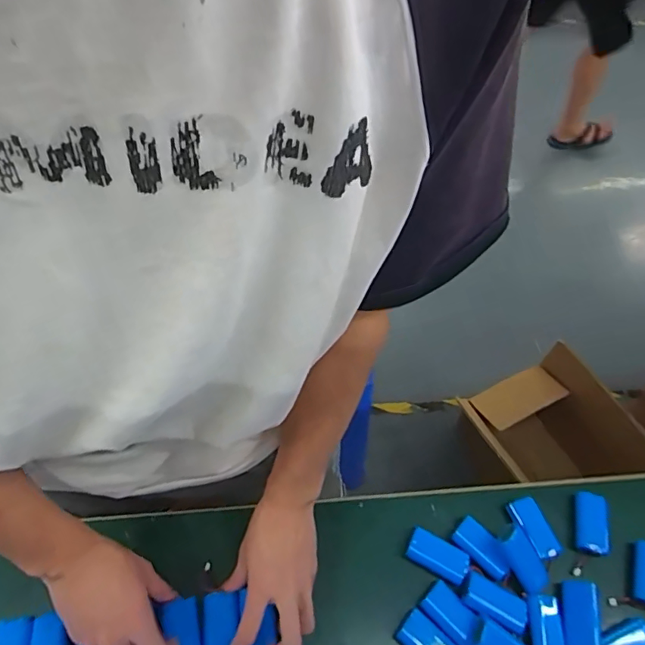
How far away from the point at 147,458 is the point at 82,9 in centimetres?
37.2

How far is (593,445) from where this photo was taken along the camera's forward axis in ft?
3.631

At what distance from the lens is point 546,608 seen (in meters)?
0.537

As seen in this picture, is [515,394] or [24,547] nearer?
[24,547]

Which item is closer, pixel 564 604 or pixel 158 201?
pixel 158 201

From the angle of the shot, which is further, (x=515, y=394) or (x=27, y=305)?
(x=515, y=394)

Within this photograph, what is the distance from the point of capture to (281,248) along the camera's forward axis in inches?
10.43

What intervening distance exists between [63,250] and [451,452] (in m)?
1.330

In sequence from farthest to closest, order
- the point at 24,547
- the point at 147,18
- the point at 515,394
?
the point at 515,394 > the point at 24,547 > the point at 147,18

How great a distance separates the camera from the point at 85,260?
0.796ft

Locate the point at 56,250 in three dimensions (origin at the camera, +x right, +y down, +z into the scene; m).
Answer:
(-0.124, -0.033, 0.233)

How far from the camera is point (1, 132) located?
0.183m

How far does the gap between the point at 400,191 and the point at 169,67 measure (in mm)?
130

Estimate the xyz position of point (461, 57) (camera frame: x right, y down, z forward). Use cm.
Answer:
(6.0, -11.4, 21.5)

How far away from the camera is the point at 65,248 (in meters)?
0.233

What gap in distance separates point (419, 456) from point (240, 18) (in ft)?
4.548

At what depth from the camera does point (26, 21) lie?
0.155 m

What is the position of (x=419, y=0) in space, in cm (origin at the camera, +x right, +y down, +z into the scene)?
(3.8, -12.6, 19.6)

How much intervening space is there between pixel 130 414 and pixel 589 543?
0.540m

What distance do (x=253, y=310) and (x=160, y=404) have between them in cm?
9.9

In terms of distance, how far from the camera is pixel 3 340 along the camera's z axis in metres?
0.257

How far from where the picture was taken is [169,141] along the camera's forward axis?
0.199m

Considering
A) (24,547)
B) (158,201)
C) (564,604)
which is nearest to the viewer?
(158,201)
